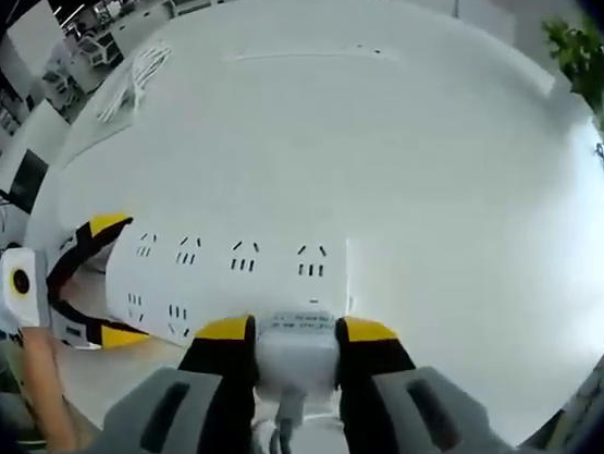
### The point at <406, 204> — depth? Reply in plain English.
The point at <406, 204> sits 19.0 cm from the camera.

### Which one is more in the foreground, the point at <188, 357> or the point at <426, 156>? Reply in plain English.
From the camera's viewpoint, the closer of the point at <188, 357> and the point at <426, 156> is the point at <188, 357>.

### Depth check: which is nearer the camera, the point at <147, 102> or the point at <286, 355>? Reply in plain English.
Of the point at <147, 102> and the point at <286, 355>, nearest the camera position is the point at <286, 355>.

### Given 20 cm, is the point at <244, 101> nearer the camera than that? Return a boolean.
false

